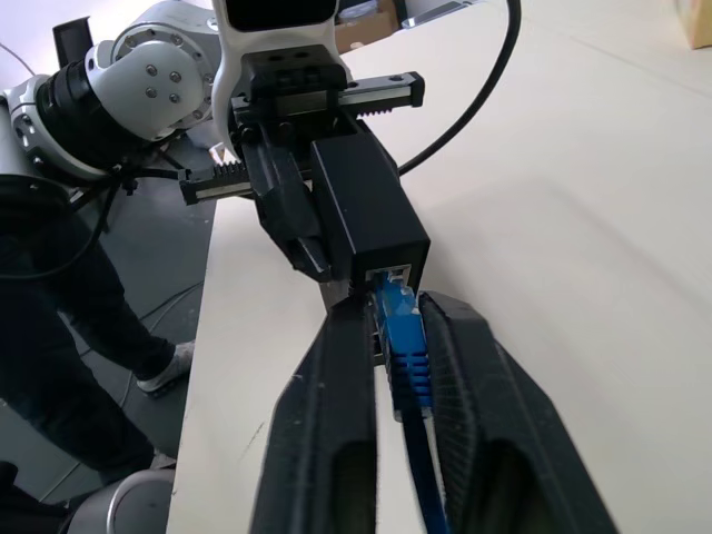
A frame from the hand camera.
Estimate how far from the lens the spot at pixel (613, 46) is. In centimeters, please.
Maybe 41.0 centimeters.
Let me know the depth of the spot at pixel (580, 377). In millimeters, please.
It's about 196 millimeters away.
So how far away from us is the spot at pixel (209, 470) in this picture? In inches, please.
Around 8.6 inches.
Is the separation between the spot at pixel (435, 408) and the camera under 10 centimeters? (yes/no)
yes
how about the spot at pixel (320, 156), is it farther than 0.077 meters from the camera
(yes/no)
yes
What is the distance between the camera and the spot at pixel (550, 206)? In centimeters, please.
27.9 centimeters.
